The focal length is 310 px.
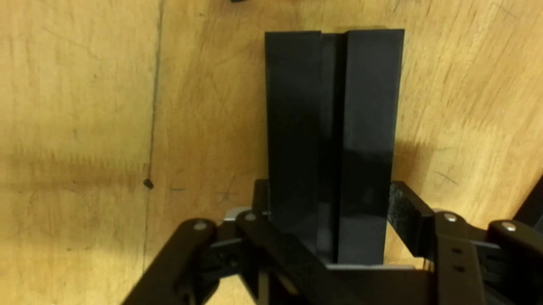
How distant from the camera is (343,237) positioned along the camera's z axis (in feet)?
0.55

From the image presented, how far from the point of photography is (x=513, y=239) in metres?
0.11

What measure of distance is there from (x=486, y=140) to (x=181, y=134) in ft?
0.55

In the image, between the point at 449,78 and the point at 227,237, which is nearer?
the point at 227,237

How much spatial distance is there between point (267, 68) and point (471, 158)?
0.12 metres

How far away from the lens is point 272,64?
0.470ft

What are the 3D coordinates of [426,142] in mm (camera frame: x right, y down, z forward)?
(84, -7, 171)

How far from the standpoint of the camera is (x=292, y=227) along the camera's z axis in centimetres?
16.5

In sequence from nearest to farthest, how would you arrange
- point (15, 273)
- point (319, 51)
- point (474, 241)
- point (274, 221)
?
point (474, 241), point (319, 51), point (274, 221), point (15, 273)

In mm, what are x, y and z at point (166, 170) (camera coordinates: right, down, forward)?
(-59, 9, 172)

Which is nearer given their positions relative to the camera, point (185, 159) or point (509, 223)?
point (509, 223)

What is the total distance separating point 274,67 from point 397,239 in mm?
127

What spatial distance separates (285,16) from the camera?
0.15m

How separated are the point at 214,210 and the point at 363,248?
85 millimetres

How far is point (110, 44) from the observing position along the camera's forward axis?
153mm

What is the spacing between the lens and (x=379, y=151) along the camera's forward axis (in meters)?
0.15

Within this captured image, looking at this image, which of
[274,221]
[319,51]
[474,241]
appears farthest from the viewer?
[274,221]

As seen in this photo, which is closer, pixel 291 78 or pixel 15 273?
pixel 291 78

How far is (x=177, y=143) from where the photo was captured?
0.17 metres

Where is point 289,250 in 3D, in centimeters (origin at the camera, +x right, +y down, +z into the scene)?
(0.5, 2.9, 9.4)

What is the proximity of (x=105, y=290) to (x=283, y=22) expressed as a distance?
0.19 m

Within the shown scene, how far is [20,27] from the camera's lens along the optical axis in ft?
0.49

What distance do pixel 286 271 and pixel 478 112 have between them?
0.14 m
